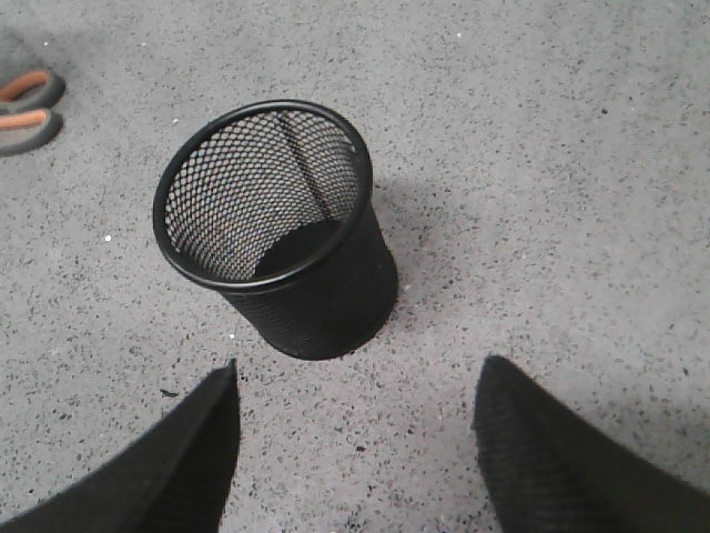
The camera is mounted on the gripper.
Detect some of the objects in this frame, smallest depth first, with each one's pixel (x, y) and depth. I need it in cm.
- black mesh pen holder: [266, 208], 28.3 cm
- orange and gray scissors: [27, 121], 39.9 cm

